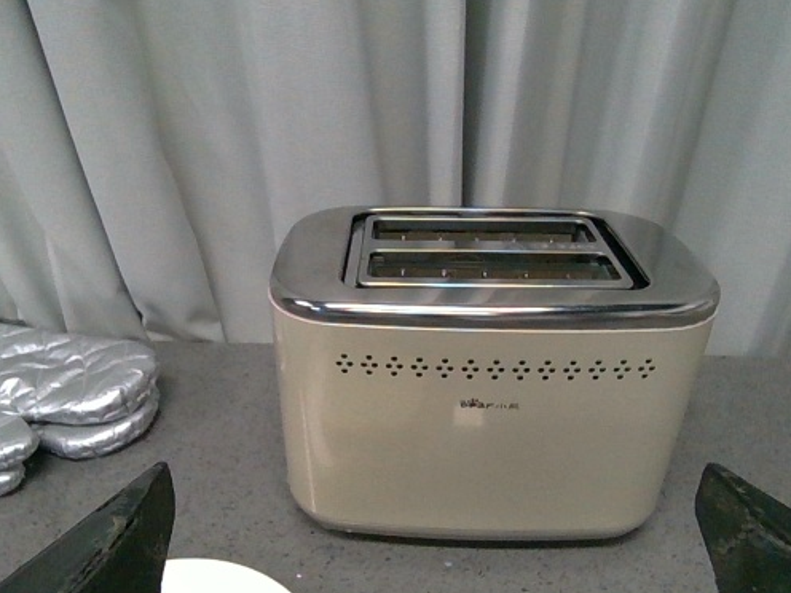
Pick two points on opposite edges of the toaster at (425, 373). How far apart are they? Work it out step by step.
Real size ≈ 23.4 cm
Edge pixels: (278, 372), (696, 376)
Size in the image = √((696 - 278)² + (376 - 372)²) = 418 px
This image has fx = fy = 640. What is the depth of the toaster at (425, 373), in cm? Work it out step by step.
Distance = focal length × real size / size in the image = 640 × 23.4 / 418 = 35.8 cm
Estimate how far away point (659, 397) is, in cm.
34.9
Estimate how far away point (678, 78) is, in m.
0.503
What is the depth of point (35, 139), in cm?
52.2
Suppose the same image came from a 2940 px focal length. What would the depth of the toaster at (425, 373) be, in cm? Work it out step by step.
Distance = focal length × real size / size in the image = 2940 × 23.4 / 418 = 164.6 cm
